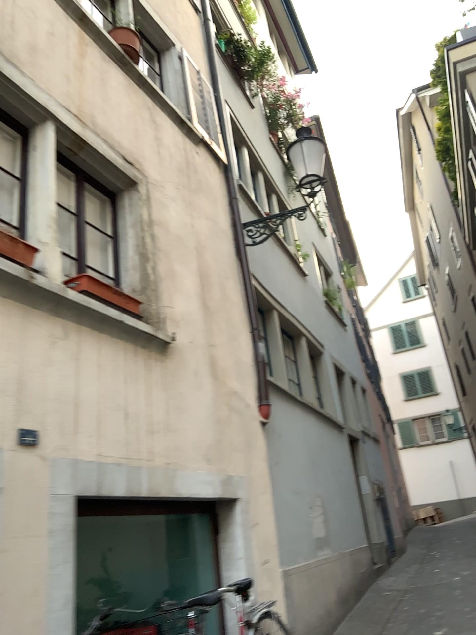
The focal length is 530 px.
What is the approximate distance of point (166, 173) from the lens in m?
4.94

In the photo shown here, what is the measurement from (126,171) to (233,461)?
2.50m

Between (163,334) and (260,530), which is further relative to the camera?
(260,530)

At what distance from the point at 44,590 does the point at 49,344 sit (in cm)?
120

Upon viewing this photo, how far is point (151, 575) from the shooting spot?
4.13m

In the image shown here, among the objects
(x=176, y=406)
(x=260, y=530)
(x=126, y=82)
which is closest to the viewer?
(x=176, y=406)

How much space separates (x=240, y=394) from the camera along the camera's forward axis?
484 cm

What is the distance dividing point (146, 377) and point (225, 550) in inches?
61.7

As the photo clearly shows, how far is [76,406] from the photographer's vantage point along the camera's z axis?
2.96 metres

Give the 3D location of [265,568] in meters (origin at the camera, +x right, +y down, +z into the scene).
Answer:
(0.21, 2.00, 4.22)

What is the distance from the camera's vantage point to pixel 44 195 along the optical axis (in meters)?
3.31

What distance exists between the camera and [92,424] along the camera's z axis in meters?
3.03

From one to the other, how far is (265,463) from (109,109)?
333 cm

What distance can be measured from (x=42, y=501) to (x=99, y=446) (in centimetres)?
53

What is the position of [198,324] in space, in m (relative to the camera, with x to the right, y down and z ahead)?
(-0.34, 0.08, 4.49)

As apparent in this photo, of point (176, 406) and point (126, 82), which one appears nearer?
point (176, 406)

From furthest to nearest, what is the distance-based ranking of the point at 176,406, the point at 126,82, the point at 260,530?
the point at 126,82 > the point at 260,530 > the point at 176,406

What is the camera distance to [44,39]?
3.74m

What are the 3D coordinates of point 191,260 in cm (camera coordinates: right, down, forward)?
(-43, -50, 477)

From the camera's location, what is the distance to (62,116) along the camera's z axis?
141 inches

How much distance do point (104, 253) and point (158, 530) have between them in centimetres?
224

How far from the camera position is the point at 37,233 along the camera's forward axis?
10.5 ft
